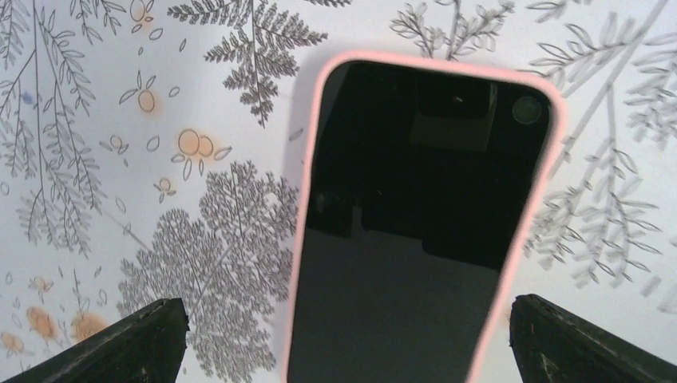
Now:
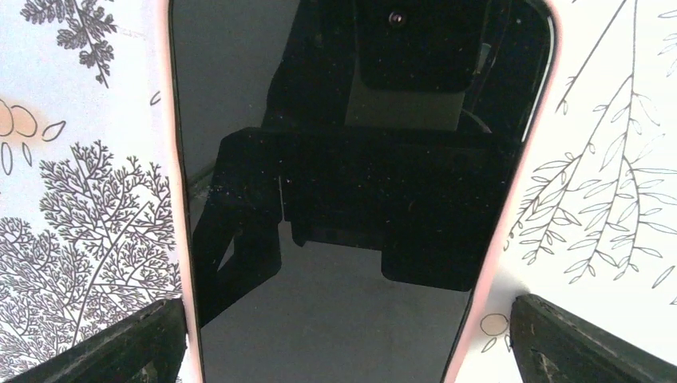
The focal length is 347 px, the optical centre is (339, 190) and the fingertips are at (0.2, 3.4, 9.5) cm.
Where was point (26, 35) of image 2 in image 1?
[222, 95]
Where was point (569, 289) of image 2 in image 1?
[577, 292]
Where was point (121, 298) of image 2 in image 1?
[238, 275]
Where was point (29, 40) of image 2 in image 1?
[223, 98]
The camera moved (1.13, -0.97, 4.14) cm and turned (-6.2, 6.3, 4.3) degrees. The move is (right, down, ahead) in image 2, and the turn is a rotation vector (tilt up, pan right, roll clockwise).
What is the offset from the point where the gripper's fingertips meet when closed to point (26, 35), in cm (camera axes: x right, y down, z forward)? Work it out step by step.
In image 1: (222, 95)
Lens distortion: small
Corrected for the turn = (222, 95) rotated by (6.2, -6.3, -4.3) degrees = (163, 59)
Shift in x = 163 - 26 = 137 px
Pixels from centre = 163 - 339 = -176 px
Depth = (focal length · move right - pixels from centre · move ahead) / shift = (347 · 1.13 - (-176) · 4.14) / 137 = (392.11 - (-728.64)) / 137 = 1120.75 / 137 = 8.2 cm
Right of the camera = (x - centre x) · depth / focal length = (26 - 339) · 8.2 / 347 = -7.4 cm
Down from the camera = (y - centre y) · depth / focal length = (35 - 190) · 8.2 / 347 = -3.7 cm
Offset = (right, down, depth) - fingertips = (-7.4, -3.7, 8.2) - (0.2, 3.4, 9.5) = (-7.6, -7.1, -1.3) cm
Between the fingers? no
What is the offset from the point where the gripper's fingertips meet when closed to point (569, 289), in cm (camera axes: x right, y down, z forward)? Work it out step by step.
In image 1: (577, 292)
Lens distortion: small
Corrected for the turn = (577, 292) rotated by (6.2, -6.3, -4.3) degrees = (525, 232)
Shift in y = 232 - 289 = -57 px
Pixels from centre = 232 - 190 = 42 px
Depth = (focal length · move down - pixels from centre · move ahead) / shift = (347 · (-0.97) - 42 · 4.14) / (-57) = (-336.59 - 173.88) / (-57) = -510.47 / (-57) = 9.0 cm
Right of the camera = (x - centre x) · depth / focal length = (569 - 339) · 9.0 / 347 = 6.0 cm
Down from the camera = (y - centre y) · depth / focal length = (289 - 190) · 9.0 / 347 = 2.6 cm
Offset = (right, down, depth) - fingertips = (6.0, 2.6, 9.0) - (0.2, 3.4, 9.5) = (5.8, -0.8, -0.5) cm
Between the fingers? no
